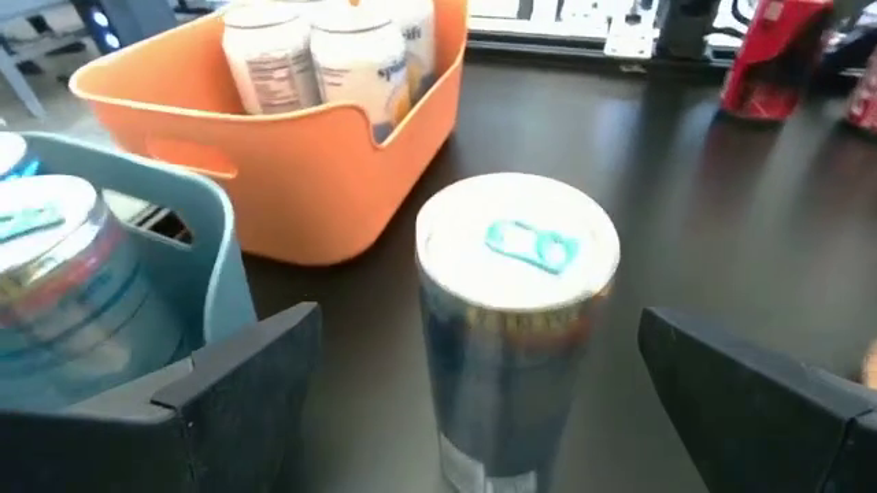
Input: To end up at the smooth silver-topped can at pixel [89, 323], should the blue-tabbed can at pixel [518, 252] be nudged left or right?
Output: left
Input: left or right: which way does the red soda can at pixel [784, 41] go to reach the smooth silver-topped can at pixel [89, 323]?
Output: left
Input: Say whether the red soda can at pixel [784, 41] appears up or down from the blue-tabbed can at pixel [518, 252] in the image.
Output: up
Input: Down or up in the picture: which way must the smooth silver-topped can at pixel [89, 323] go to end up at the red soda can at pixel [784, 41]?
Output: up
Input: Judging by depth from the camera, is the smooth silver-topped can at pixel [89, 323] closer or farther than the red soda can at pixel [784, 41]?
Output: closer
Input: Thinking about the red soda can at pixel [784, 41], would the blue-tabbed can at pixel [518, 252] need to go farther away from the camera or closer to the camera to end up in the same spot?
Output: farther
